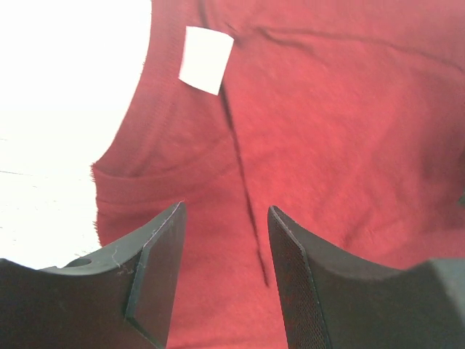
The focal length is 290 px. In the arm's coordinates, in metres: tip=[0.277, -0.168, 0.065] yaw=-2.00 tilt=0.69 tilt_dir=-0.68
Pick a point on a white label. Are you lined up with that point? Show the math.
White label: pixel (207, 47)
Going straight down, the gripper lands at: (210, 188)
Offset right in the image ≈ -0.004 m
Offset up in the image ≈ 0.086 m
Image right, in the arm's axes = (cos(yaw), sin(yaw)) = (cos(-2.00), sin(-2.00)) = (-0.416, -0.909)
Image up, in the arm's axes = (-sin(yaw), cos(yaw)) = (0.909, -0.416)
Move = offset right * image right + offset up * image up = -0.004 * (-0.416, -0.909) + 0.086 * (0.909, -0.416) = (0.080, -0.032) m
New position = tip + move = (0.277, -0.168) + (0.080, -0.032) = (0.357, -0.200) m
Length of the move = sqrt(0.080^2 + (-0.032)^2) = 0.086 m
Lined up (within 0.02 m)? 0.086 >= 0.02, so no
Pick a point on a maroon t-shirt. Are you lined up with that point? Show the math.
Maroon t-shirt: pixel (333, 123)
Going straight down, the gripper lands at: (210, 188)
Offset right in the image ≈ 0.087 m
Offset up in the image ≈ 0.043 m
Image right, in the arm's axes = (cos(yaw), sin(yaw)) = (cos(-2.00), sin(-2.00)) = (-0.416, -0.909)
Image up, in the arm's axes = (-sin(yaw), cos(yaw)) = (0.909, -0.416)
Move = offset right * image right + offset up * image up = 0.087 * (-0.416, -0.909) + 0.043 * (0.909, -0.416) = (0.003, -0.097) m
New position = tip + move = (0.277, -0.168) + (0.003, -0.097) = (0.280, -0.265) m
Length of the move = sqrt(0.003^2 + (-0.097)^2) = 0.097 m
Lined up (within 0.02 m)? 0.097 >= 0.02, so no
